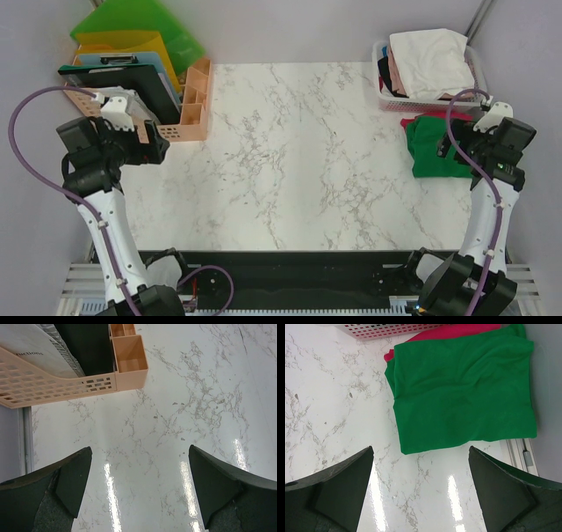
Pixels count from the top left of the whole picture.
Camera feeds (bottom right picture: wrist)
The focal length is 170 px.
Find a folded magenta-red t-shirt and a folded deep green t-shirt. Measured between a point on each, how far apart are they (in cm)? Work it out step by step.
Folded magenta-red t-shirt: pixel (449, 333), depth ≈ 30.2 cm
Folded deep green t-shirt: pixel (462, 393), depth ≈ 28.5 cm
Gap in the image plane ≈ 11.3 cm
Depth gap = 30.2 - 28.5 = 1.7 cm
Total distance = √(gap in the image plane² + depth gap²) = √(11.3² + 1.7²) = 11.4 cm
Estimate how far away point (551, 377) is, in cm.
24.6
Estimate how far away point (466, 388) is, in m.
0.285
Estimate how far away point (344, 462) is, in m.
0.108
